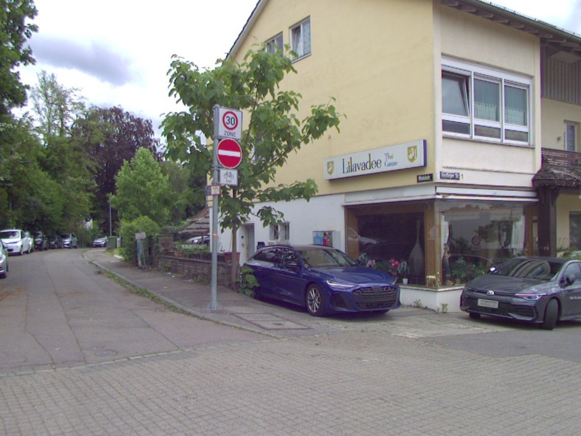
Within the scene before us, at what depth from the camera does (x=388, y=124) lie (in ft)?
44.9

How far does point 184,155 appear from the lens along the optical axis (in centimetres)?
1128

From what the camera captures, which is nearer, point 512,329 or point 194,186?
point 512,329

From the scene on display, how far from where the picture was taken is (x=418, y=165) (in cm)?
1287

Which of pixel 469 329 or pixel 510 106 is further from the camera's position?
pixel 510 106

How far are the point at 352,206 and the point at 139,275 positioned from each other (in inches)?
282

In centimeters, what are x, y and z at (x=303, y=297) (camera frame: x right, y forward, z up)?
(26, 1124, -167)

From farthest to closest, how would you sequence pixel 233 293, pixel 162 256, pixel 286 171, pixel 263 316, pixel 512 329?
pixel 162 256 → pixel 286 171 → pixel 233 293 → pixel 512 329 → pixel 263 316

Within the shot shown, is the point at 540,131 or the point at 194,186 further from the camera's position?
the point at 540,131

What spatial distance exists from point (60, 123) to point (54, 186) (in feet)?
44.2

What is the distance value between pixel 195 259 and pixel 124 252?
9.31 metres

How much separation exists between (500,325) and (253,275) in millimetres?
5488

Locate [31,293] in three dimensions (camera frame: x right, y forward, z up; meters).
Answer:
(-6.19, 11.73, -1.73)

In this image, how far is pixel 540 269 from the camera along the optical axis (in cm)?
1314

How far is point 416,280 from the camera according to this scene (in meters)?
13.6

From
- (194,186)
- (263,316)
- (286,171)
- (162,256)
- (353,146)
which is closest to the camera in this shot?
(263,316)

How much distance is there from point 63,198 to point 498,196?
47.2 metres

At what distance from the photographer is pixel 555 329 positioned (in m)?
10.6

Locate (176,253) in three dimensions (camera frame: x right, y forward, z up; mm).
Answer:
(-3989, 17565, -1167)

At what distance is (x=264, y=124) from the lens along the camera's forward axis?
1276 centimetres

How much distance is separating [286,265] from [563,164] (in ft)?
29.0

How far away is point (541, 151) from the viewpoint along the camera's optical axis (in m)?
18.0

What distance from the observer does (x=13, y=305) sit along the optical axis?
31.9 ft
